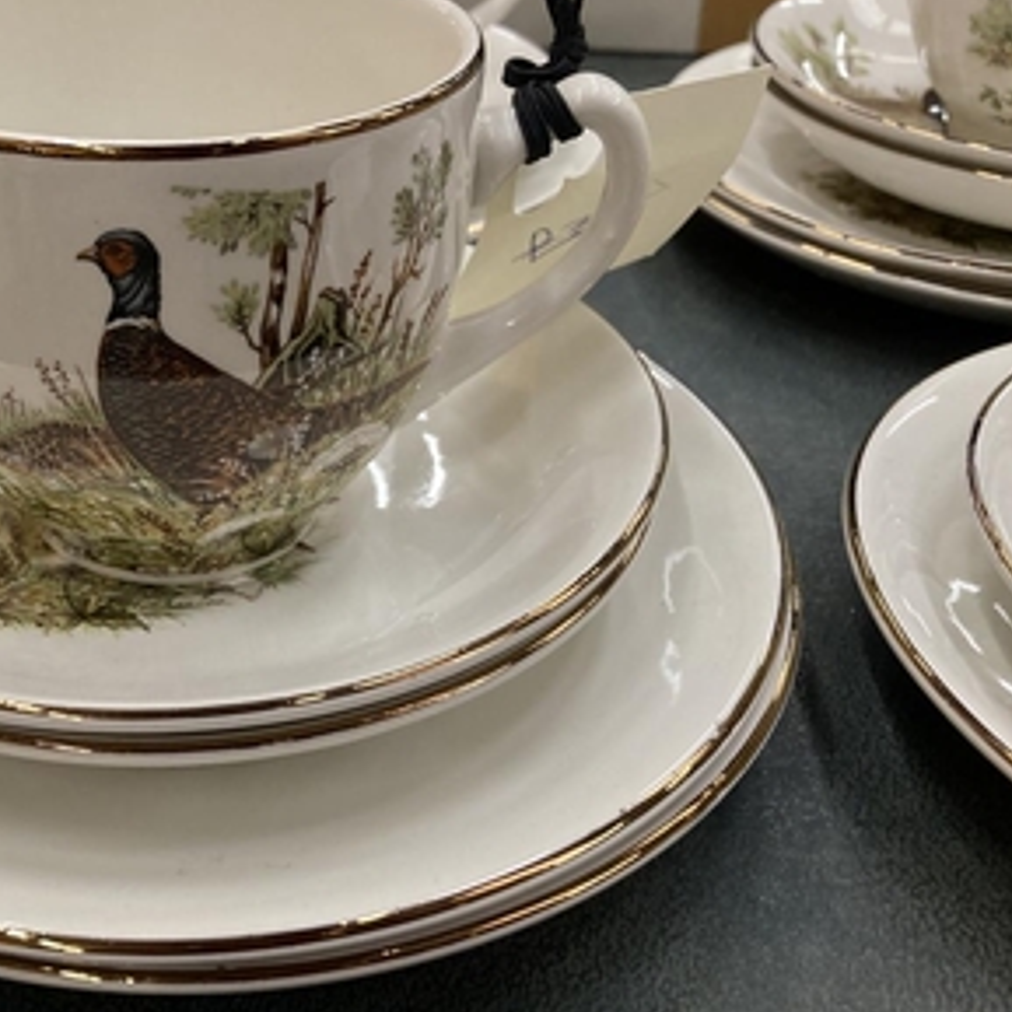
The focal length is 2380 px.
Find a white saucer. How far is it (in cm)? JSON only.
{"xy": [250, 821], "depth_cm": 30.7}
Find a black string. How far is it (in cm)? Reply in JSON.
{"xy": [558, 5], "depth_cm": 34.5}
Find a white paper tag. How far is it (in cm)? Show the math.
Location: (576, 187)
Endpoints: (456, 292), (768, 75)
Apparent size = √((768 - 456)² + (292 - 75)²) = 380 px
Physical size ≈ 6.2 cm
Depth = focal length × physical size / apparent size = 2380 × 6.2 / 380 = 38.8 cm
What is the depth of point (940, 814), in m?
0.329
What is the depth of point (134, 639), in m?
0.324
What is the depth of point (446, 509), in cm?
35.1
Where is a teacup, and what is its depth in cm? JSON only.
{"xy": [190, 239], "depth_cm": 30.9}
